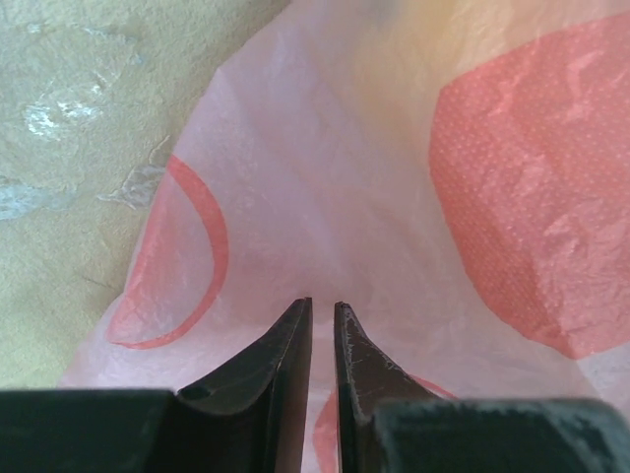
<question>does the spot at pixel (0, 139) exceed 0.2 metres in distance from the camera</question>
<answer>No.</answer>
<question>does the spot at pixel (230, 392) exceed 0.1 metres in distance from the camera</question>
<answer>No.</answer>
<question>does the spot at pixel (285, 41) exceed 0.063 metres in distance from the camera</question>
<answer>Yes.</answer>
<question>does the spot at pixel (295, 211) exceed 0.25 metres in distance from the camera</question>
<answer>No.</answer>
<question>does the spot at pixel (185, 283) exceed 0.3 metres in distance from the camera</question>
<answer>No.</answer>
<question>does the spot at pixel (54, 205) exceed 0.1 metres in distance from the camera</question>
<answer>Yes.</answer>
